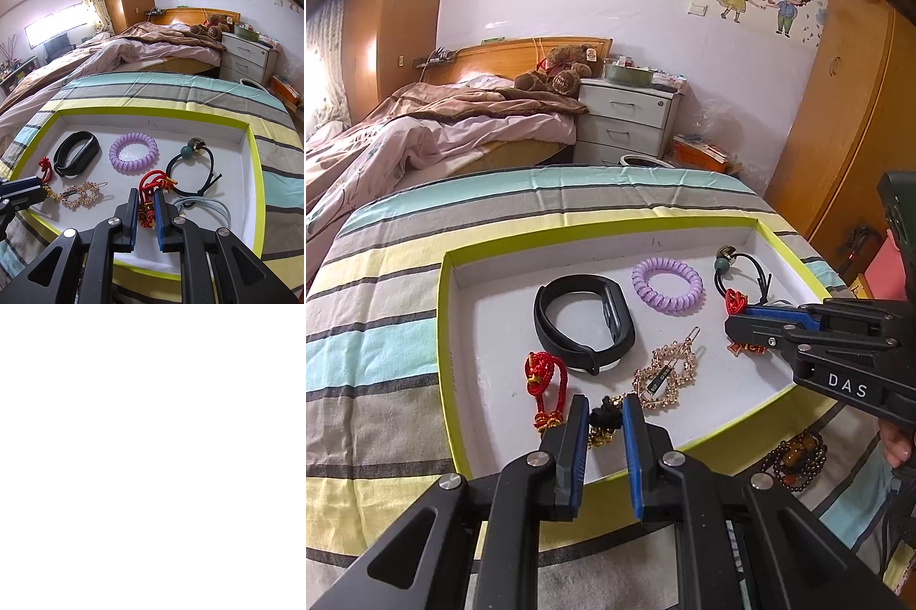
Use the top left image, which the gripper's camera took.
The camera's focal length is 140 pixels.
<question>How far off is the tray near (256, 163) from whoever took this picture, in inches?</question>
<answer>4.3</answer>
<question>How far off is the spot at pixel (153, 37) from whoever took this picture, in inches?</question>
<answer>29.7</answer>
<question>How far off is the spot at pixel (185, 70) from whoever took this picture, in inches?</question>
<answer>33.9</answer>
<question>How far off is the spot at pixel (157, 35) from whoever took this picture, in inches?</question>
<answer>29.9</answer>
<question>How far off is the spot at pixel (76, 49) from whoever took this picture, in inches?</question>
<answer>52.3</answer>
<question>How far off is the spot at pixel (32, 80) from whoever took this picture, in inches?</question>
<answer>25.7</answer>
